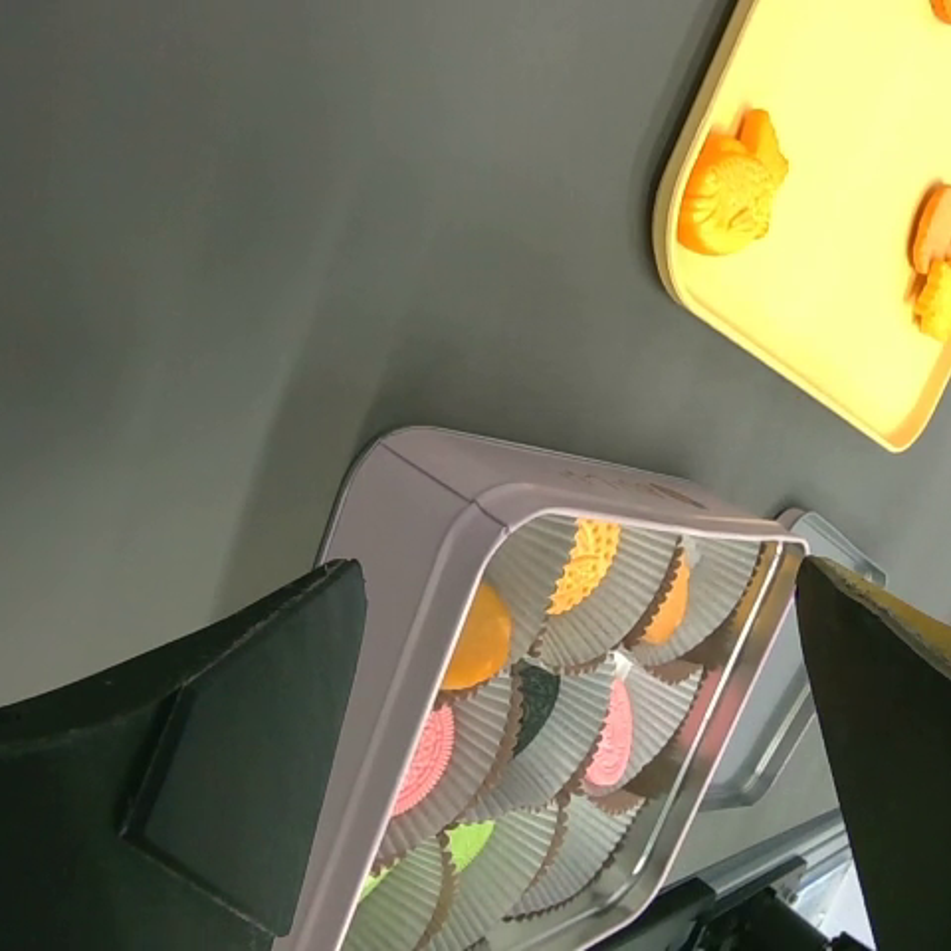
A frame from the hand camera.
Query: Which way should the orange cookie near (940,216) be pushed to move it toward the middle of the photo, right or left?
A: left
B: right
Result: A
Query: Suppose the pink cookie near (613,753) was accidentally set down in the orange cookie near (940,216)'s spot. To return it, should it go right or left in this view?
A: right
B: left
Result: B
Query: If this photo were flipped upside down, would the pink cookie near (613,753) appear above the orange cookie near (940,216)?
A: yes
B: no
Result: A
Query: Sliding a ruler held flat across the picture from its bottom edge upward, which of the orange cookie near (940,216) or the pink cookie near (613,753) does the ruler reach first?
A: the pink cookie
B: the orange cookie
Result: A
